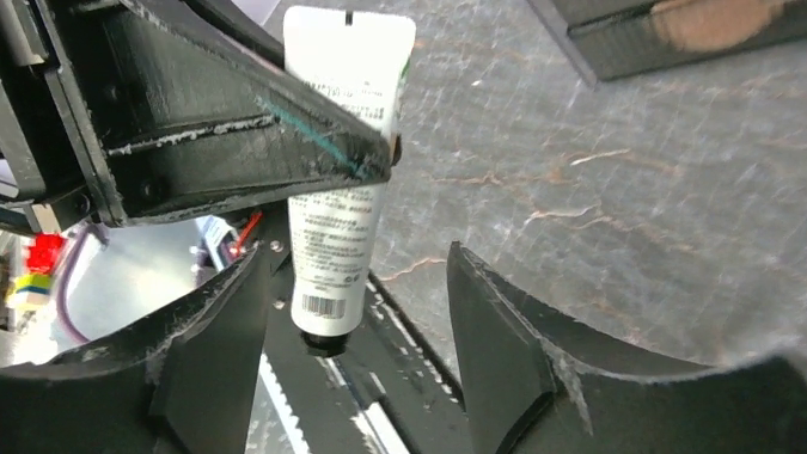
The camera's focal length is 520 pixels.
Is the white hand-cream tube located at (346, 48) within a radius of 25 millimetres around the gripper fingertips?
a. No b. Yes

a

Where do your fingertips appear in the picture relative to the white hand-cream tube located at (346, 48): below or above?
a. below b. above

a

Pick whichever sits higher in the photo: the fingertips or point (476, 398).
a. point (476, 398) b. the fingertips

b

